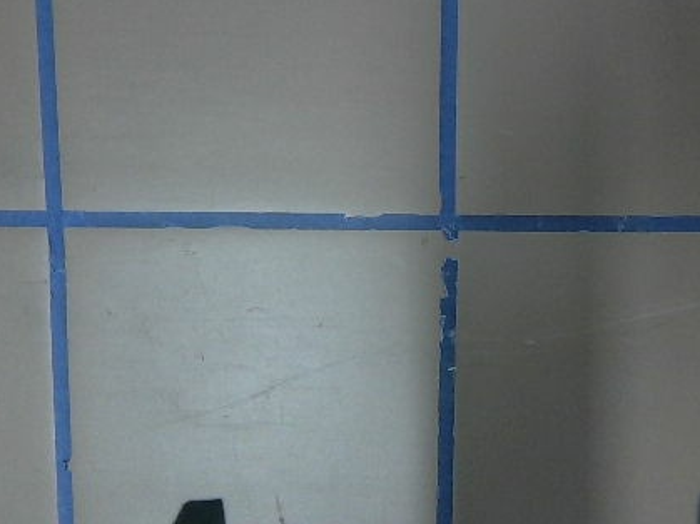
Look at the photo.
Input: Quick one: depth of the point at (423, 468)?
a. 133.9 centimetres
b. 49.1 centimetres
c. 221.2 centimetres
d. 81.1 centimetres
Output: b. 49.1 centimetres
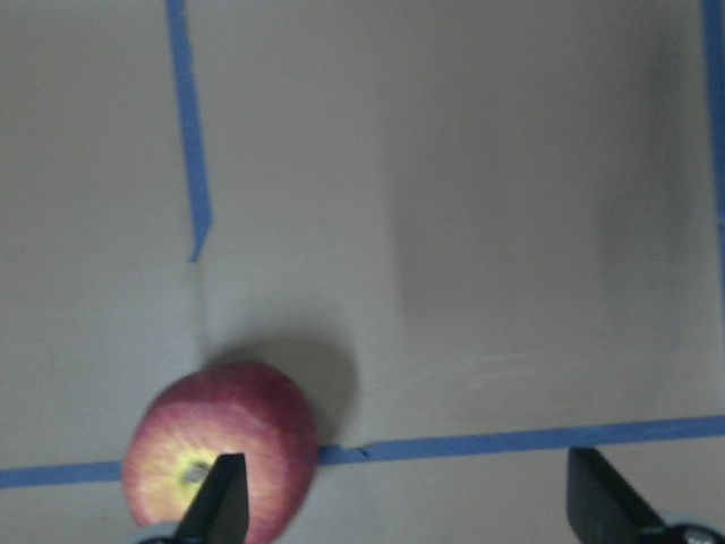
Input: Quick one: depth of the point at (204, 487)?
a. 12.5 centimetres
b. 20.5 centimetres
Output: a. 12.5 centimetres
